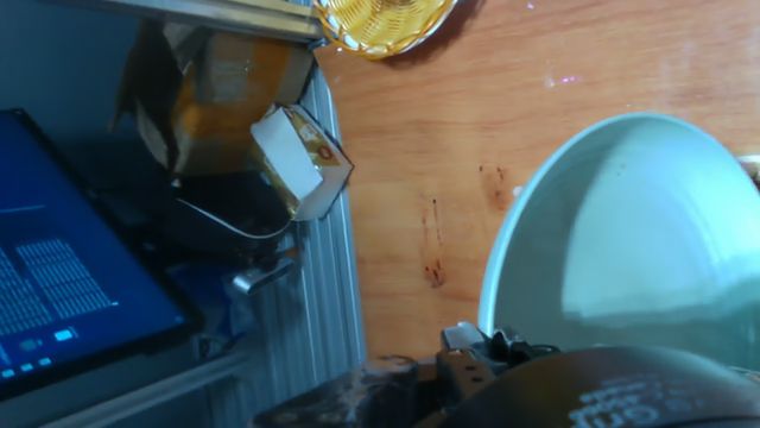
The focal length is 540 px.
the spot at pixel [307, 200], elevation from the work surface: 5.2cm
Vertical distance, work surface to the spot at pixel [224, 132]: 9.2cm
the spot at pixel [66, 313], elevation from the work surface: 27.8cm
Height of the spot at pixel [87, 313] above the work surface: 26.2cm
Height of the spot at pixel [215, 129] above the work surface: 10.4cm
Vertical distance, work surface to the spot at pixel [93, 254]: 22.0cm
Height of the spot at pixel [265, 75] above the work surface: 6.6cm
